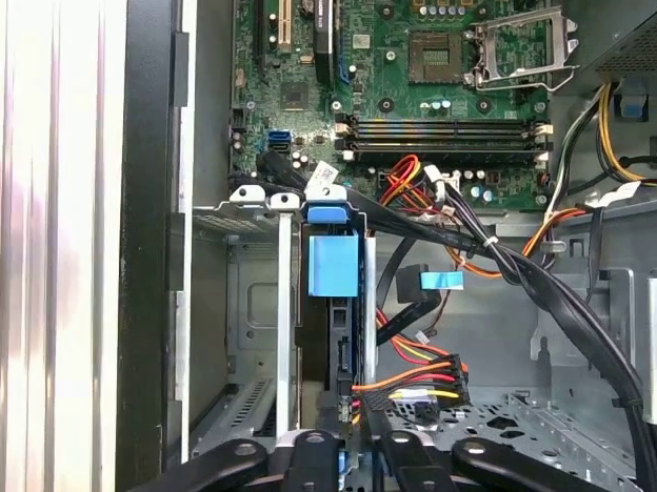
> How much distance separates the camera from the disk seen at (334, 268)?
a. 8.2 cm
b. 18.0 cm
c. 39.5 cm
b. 18.0 cm
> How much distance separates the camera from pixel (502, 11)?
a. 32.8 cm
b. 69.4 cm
a. 32.8 cm
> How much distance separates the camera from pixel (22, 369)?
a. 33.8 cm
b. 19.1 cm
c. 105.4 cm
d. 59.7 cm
a. 33.8 cm
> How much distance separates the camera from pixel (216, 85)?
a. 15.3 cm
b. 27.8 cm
b. 27.8 cm
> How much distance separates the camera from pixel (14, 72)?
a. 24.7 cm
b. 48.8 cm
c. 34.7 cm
c. 34.7 cm
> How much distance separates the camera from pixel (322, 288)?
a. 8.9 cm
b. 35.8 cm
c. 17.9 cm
c. 17.9 cm
